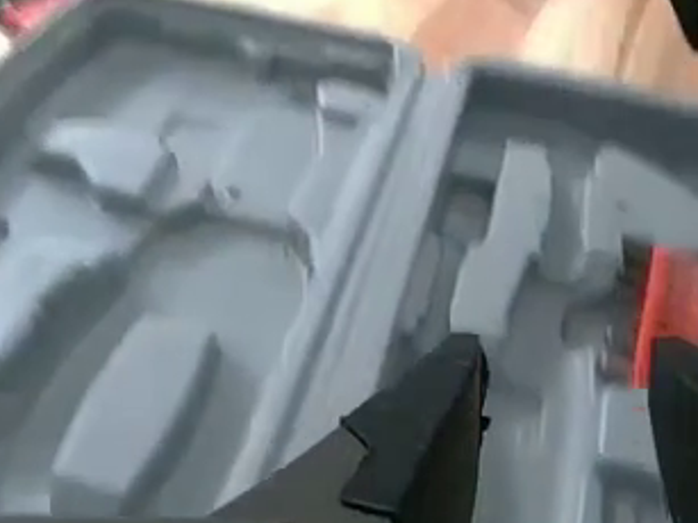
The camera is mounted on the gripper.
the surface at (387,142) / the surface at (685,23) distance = 10.7 cm
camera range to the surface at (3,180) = 24.4 cm
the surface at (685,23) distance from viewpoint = 16.1 cm
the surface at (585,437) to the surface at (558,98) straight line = 12.3 cm
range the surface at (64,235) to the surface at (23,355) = 4.1 cm
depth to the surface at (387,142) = 24.4 cm
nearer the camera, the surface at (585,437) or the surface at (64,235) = The surface at (585,437)
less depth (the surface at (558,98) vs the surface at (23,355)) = The surface at (23,355)
